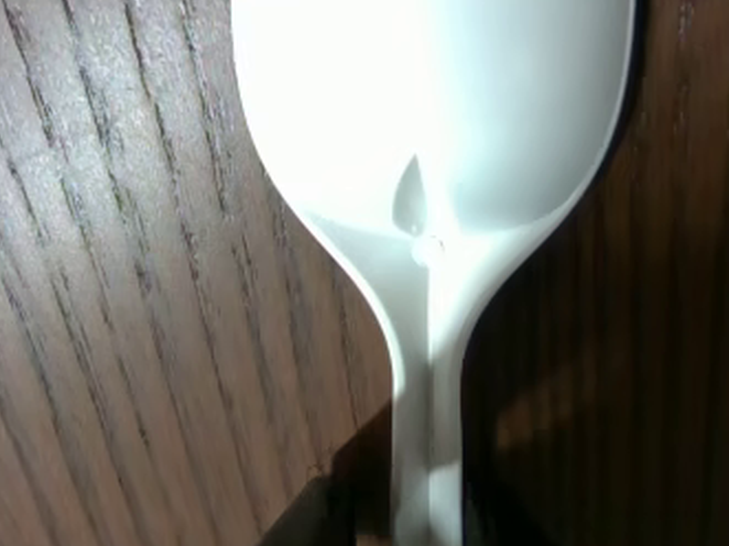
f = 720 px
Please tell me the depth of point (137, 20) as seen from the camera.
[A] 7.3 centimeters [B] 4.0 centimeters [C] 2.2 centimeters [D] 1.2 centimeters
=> A
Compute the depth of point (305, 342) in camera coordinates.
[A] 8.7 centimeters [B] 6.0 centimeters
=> A
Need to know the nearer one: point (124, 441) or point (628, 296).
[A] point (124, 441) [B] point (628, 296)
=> B
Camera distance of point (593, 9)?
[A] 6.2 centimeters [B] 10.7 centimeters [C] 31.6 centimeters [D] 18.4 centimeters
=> A
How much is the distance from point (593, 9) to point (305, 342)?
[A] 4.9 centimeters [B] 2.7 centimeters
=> A
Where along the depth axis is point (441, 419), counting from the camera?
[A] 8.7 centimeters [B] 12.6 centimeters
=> A
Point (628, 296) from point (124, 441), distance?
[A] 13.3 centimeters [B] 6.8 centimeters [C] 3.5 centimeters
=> B
